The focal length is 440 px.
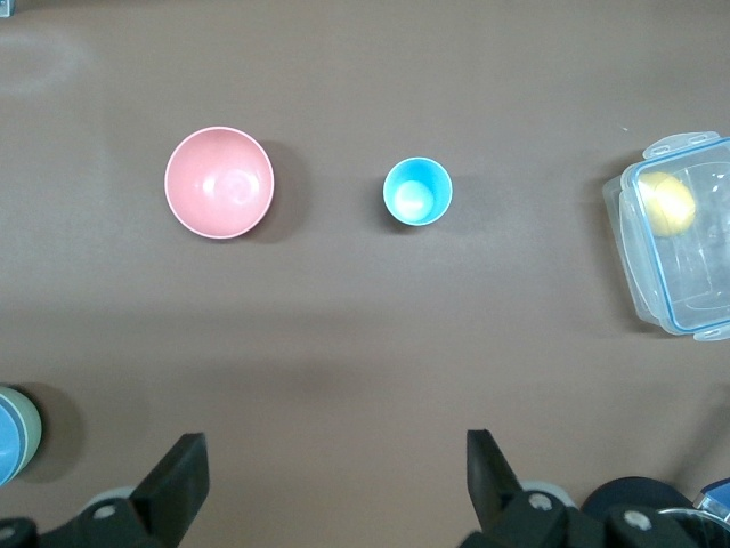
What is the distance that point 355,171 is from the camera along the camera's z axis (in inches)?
22.60

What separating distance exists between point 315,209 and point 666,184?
0.422 meters

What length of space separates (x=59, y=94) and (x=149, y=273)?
0.886ft

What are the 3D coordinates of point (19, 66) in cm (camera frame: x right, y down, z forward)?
(-46.8, -28.1, 59.0)

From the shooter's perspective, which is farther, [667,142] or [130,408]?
[130,408]

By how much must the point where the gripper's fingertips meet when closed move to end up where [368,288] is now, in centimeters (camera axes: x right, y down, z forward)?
(1.2, -4.3, 41.5)

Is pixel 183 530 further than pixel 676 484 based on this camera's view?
No

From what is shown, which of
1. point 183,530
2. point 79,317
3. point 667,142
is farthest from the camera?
point 79,317

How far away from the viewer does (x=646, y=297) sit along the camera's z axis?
1.732 feet

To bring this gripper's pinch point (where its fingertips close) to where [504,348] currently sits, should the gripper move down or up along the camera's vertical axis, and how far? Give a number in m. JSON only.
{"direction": "down", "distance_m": 0.035}

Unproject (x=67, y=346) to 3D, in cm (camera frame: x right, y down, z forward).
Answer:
(-41.1, 9.7, 59.9)

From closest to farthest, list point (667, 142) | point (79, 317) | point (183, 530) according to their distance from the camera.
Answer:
point (183, 530) → point (667, 142) → point (79, 317)

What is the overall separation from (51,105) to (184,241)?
0.846 ft

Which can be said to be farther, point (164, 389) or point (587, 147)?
point (164, 389)

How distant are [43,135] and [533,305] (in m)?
0.691

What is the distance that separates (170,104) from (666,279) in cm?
66.5

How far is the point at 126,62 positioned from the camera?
22.95 inches

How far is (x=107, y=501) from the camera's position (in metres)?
0.107

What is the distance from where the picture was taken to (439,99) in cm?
56.6

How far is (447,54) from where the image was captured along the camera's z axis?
564 millimetres

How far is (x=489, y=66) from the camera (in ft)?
1.843

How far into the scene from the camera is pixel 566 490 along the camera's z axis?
575mm

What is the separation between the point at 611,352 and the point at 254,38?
0.619m

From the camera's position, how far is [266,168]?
1.809ft

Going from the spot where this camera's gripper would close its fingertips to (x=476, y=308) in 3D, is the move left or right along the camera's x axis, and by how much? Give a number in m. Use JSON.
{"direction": "right", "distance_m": 0.151}

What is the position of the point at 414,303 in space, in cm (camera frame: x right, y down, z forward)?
(6.1, 3.6, 57.6)

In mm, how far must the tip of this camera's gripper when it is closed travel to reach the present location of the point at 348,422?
443
